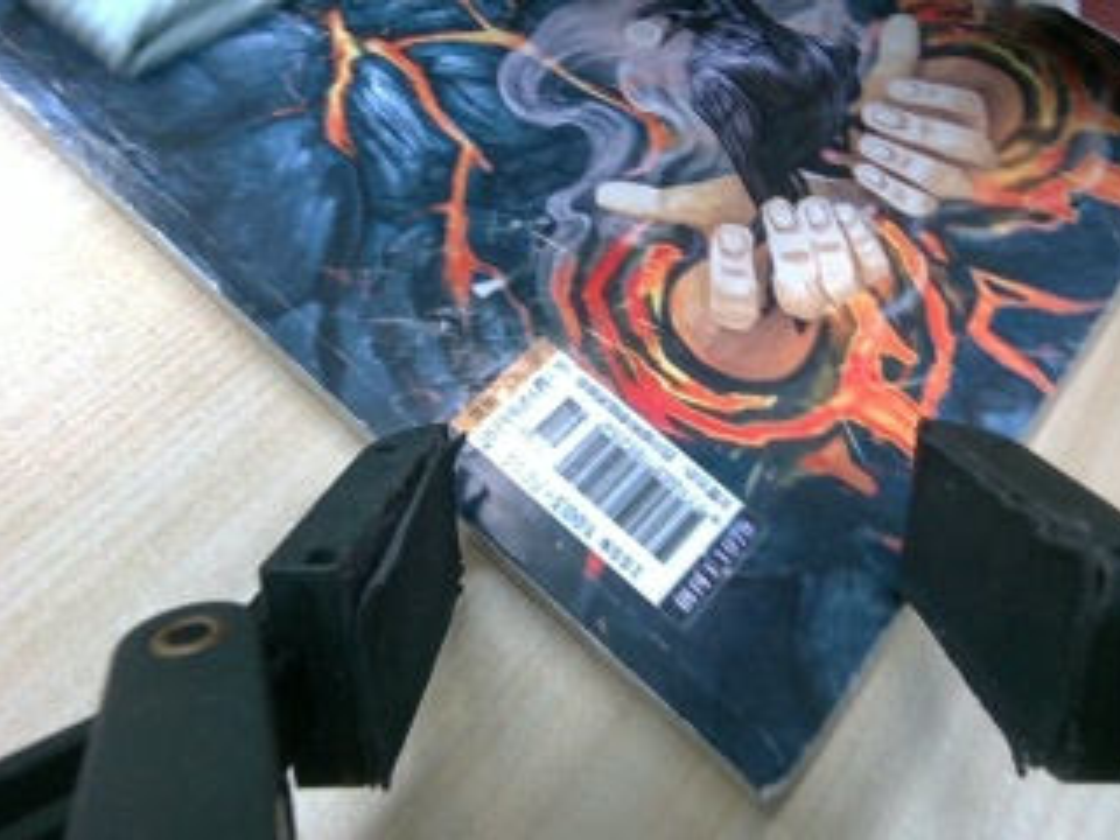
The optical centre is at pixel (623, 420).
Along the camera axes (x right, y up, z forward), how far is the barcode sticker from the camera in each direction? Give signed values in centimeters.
[0.3, -1.3, 11.3]

